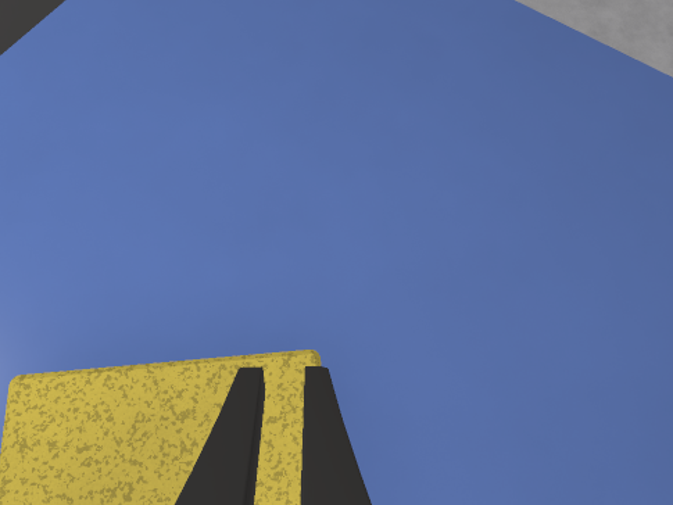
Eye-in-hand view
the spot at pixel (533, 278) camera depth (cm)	23
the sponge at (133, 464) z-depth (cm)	17
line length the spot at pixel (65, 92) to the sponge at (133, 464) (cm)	18
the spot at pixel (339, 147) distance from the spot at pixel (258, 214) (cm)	5
